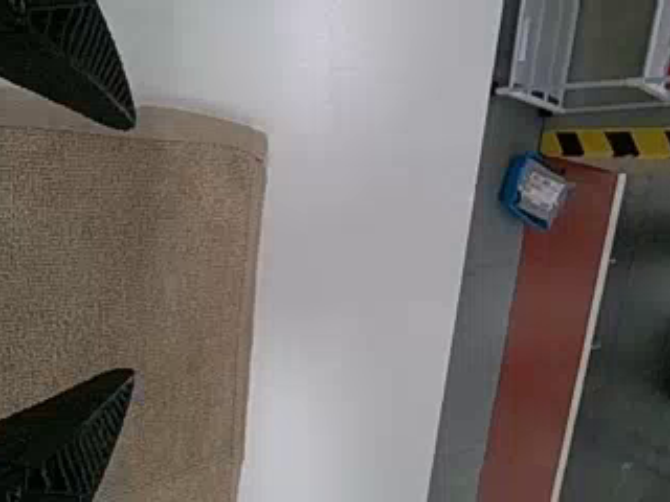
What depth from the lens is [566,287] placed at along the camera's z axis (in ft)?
7.655

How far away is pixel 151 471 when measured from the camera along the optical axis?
0.804 ft

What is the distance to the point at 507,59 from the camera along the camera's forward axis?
5.423ft

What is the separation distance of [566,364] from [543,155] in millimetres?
1194

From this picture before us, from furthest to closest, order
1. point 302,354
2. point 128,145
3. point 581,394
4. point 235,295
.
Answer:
point 581,394 > point 302,354 > point 235,295 > point 128,145

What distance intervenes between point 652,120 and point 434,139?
1663 mm

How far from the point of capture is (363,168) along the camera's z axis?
0.305 m

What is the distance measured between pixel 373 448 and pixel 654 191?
3.154 metres

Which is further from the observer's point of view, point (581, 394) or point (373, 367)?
point (581, 394)

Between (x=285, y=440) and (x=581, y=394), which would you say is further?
(x=581, y=394)

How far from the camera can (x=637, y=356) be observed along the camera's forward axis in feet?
10.449

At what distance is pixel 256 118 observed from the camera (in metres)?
0.250

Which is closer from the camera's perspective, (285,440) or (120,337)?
(120,337)

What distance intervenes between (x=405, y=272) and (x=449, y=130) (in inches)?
4.49

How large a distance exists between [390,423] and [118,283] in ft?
0.826

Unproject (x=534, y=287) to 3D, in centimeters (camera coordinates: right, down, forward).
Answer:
(92.3, 17.0, 213.2)

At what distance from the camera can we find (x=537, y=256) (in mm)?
2085

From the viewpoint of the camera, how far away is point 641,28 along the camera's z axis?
5.326 feet

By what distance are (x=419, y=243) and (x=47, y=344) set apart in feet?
0.832

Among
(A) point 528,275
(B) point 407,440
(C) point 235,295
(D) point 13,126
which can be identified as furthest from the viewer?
(A) point 528,275

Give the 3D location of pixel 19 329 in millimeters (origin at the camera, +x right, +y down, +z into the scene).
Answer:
(-140, 35, 195)

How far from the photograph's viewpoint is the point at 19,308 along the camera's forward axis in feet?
0.634

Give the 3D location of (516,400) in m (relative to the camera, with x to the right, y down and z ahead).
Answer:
(0.875, 0.726, 2.225)
